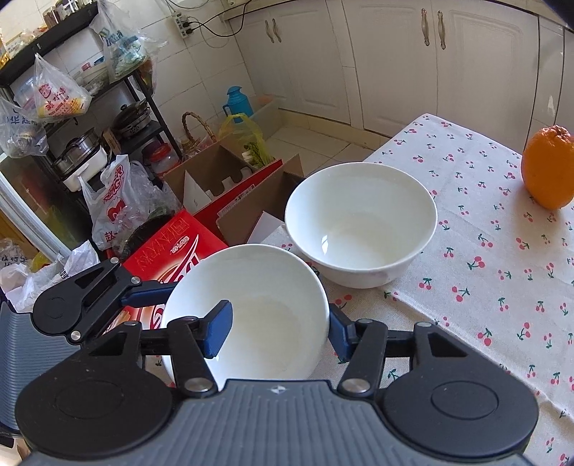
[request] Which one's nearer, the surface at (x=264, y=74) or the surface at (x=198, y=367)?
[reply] surface at (x=198, y=367)
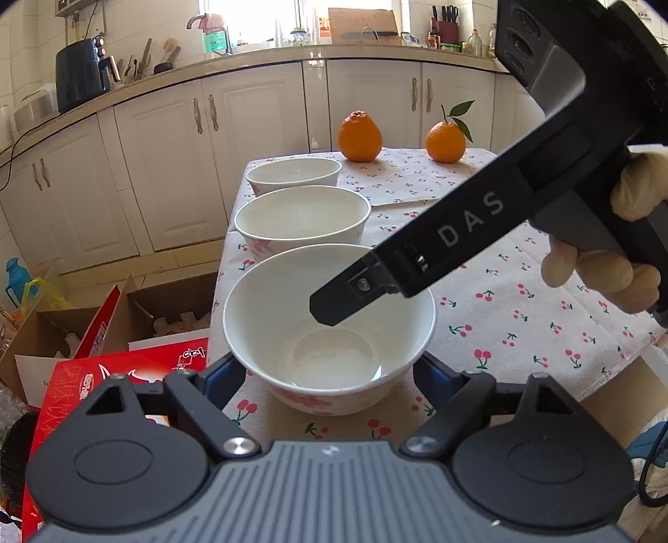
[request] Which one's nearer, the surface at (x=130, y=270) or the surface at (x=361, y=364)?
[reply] surface at (x=361, y=364)
